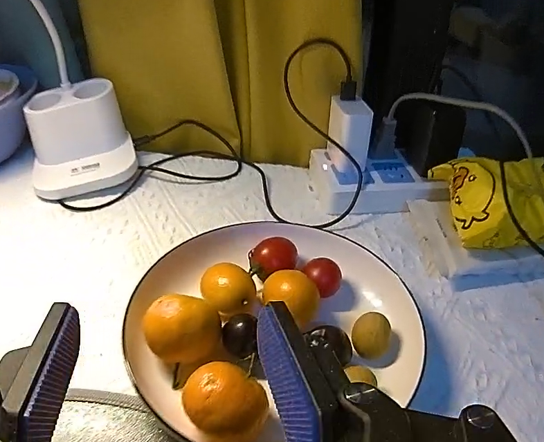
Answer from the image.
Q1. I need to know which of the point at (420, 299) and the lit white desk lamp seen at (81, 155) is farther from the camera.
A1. The lit white desk lamp seen at (81, 155), by depth.

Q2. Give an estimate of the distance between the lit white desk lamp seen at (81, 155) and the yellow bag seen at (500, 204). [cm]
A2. Best guess: 37.4 cm.

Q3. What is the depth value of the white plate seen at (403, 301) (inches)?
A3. I'd say 10.4 in.

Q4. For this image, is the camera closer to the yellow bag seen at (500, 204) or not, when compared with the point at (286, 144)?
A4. Yes.

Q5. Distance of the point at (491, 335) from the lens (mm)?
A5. Looks like 276 mm.

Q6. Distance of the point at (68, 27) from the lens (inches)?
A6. 14.3 in.

